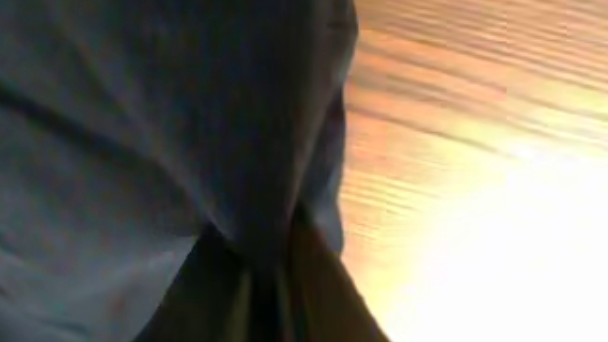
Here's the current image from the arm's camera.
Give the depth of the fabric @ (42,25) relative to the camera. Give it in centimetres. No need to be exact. 17 cm.
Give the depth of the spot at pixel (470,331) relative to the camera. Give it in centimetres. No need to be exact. 24 cm.
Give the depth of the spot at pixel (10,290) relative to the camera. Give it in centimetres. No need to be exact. 20 cm.
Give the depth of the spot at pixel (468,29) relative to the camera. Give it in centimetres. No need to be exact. 20 cm.
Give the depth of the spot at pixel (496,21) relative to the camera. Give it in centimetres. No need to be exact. 20 cm.
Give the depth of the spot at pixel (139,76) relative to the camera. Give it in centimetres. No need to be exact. 17 cm.
